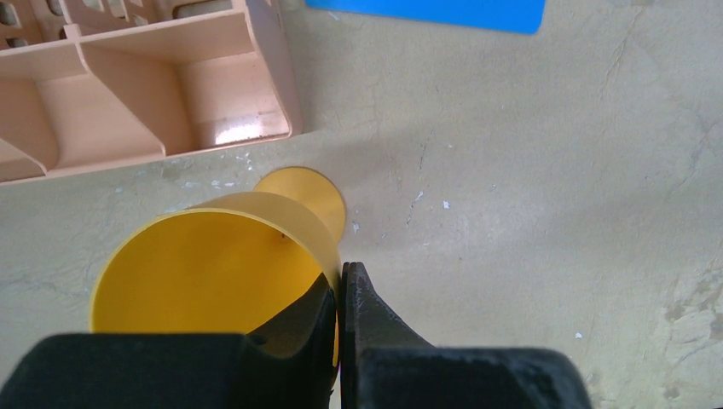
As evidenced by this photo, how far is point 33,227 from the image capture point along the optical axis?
286 mm

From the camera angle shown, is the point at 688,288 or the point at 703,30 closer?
the point at 703,30

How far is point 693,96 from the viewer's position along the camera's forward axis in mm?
259

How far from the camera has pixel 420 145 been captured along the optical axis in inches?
10.59

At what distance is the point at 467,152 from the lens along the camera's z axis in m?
0.270

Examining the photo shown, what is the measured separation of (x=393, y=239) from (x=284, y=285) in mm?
125

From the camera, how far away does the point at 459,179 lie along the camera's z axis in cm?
27.5

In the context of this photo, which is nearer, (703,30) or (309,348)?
(309,348)

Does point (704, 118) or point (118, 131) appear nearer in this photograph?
point (118, 131)

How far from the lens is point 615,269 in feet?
0.962

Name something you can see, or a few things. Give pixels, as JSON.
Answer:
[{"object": "yellow wine glass", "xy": [200, 273]}]

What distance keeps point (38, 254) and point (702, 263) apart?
53.4cm

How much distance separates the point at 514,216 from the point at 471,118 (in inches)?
3.27

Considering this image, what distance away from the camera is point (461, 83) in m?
0.258

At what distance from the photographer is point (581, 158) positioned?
0.888 feet

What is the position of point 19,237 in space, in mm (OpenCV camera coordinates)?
(-277, 23, 288)

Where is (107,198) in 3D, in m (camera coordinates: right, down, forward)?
(-0.201, -0.008, 0.280)

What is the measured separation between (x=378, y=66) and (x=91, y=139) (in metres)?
0.200
